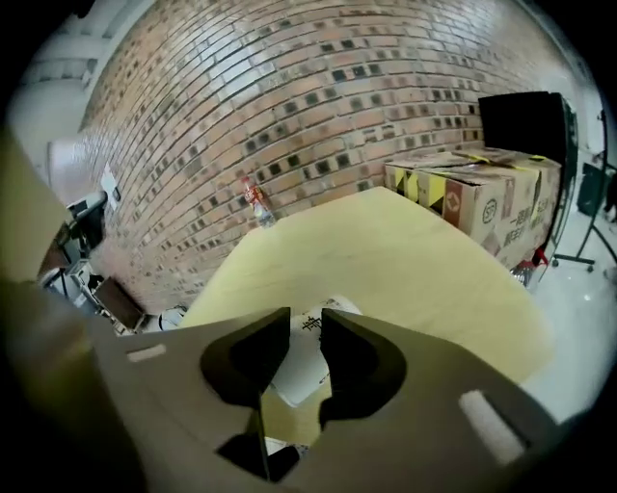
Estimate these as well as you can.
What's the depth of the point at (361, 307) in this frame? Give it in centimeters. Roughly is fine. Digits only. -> 15
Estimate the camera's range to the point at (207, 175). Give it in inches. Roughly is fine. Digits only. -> 19
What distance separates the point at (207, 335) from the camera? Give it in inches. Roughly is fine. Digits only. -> 2
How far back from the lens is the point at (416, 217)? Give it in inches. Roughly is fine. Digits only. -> 10
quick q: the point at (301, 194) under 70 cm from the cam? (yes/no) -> Yes.
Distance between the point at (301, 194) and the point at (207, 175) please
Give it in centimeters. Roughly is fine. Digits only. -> 40
